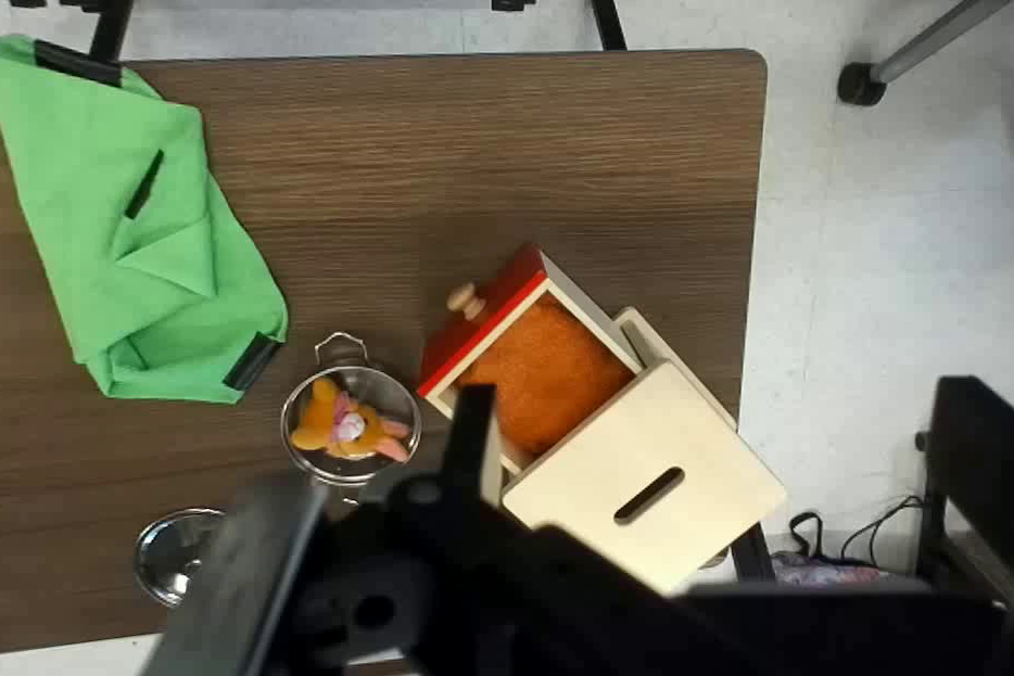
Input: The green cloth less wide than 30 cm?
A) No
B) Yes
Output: B
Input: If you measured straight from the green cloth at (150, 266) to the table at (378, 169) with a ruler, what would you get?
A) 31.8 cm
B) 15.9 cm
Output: B
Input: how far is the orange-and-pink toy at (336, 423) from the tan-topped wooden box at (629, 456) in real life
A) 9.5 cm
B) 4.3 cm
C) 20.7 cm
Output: C
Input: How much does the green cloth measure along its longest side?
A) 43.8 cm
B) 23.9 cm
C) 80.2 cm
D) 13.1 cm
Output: B
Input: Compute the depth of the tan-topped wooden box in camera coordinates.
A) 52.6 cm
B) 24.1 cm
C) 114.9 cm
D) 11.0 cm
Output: A
